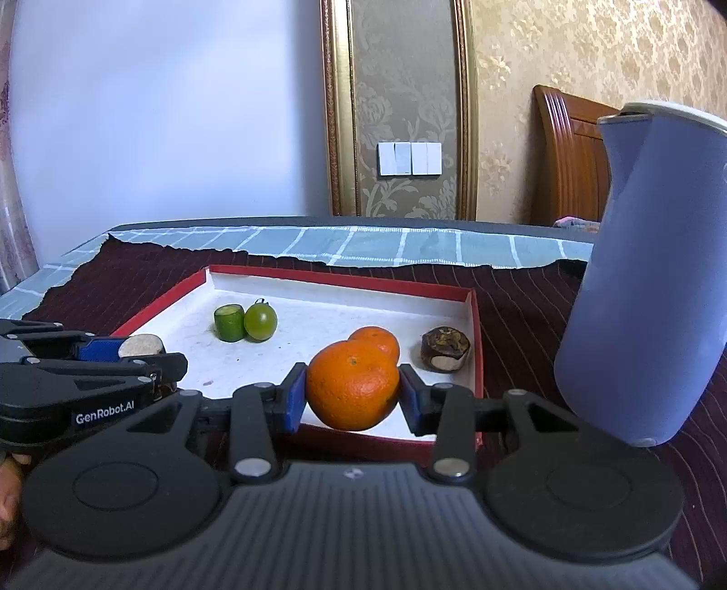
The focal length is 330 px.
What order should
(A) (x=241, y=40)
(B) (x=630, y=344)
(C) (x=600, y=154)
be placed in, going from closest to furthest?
(B) (x=630, y=344)
(A) (x=241, y=40)
(C) (x=600, y=154)

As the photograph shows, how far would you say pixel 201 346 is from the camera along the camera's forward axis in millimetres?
309

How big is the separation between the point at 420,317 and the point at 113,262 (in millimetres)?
573

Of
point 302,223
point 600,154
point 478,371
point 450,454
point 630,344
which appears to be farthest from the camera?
point 600,154

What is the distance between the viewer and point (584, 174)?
829 millimetres

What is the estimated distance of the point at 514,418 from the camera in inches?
2.85

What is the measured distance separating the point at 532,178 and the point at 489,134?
21.0 cm

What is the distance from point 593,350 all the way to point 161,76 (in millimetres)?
1176

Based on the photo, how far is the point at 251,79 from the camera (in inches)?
31.83

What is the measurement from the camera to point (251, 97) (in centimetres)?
83.4

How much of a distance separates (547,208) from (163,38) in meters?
1.306

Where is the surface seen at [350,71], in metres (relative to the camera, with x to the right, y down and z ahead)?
(-0.006, -0.549, 0.734)

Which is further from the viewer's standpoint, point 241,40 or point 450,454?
point 241,40

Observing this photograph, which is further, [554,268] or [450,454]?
[554,268]

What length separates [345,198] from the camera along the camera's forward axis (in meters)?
0.879

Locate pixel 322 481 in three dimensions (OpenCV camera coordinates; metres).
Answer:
(-0.005, 0.035, 0.054)

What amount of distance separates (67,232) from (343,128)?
1098 mm

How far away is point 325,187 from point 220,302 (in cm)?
66.7

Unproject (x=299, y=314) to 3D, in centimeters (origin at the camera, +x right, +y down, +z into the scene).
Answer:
(-5.6, 2.9, 35.3)

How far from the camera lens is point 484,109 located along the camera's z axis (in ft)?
2.779

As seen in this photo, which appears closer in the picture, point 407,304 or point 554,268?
point 407,304

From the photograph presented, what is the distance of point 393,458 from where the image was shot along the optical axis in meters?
0.184

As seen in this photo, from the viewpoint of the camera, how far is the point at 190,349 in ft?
0.999
